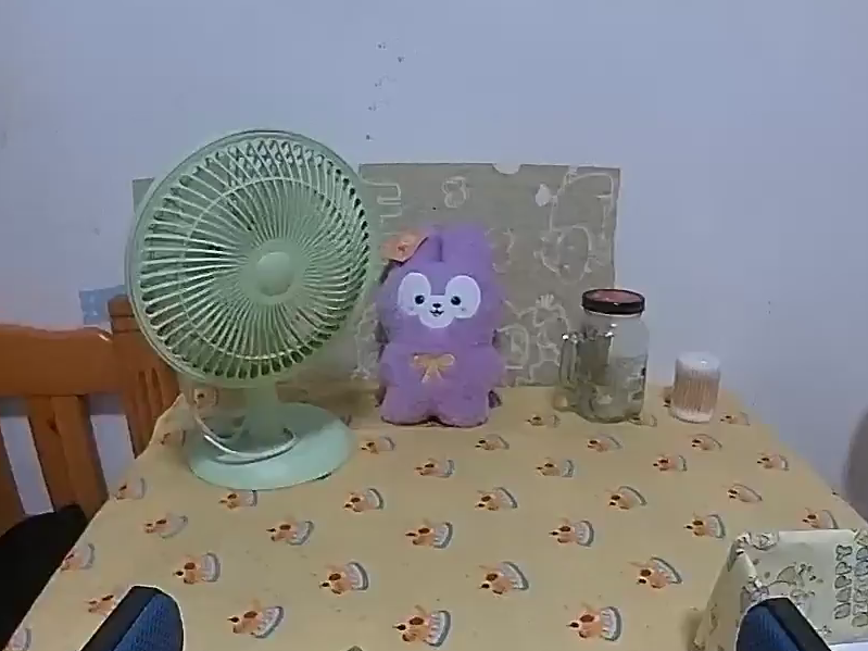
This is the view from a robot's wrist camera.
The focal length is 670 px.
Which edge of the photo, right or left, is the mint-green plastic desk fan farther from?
right
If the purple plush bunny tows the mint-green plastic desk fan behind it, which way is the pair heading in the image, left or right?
right
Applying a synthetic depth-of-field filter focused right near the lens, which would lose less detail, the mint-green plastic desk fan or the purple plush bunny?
the mint-green plastic desk fan
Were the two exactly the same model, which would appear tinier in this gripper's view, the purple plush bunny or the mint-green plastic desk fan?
the purple plush bunny
